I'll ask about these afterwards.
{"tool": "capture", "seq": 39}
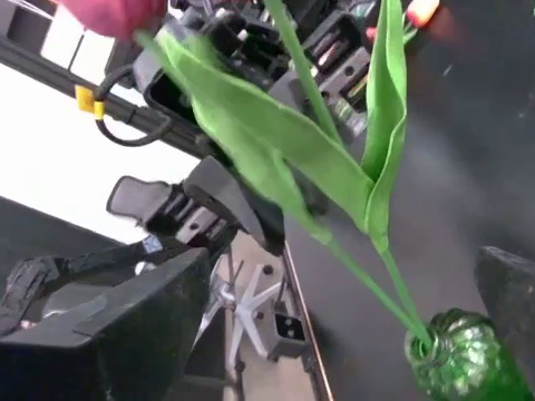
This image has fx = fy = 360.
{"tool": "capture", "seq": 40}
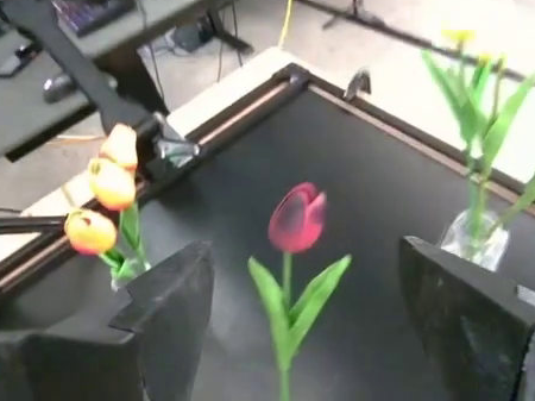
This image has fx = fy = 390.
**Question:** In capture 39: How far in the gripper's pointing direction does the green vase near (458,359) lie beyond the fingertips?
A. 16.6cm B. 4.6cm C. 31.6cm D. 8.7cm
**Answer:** D. 8.7cm

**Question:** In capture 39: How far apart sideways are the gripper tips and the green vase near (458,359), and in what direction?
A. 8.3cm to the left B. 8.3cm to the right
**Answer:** B. 8.3cm to the right

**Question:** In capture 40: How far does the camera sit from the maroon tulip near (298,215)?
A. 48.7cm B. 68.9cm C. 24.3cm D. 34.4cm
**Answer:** C. 24.3cm

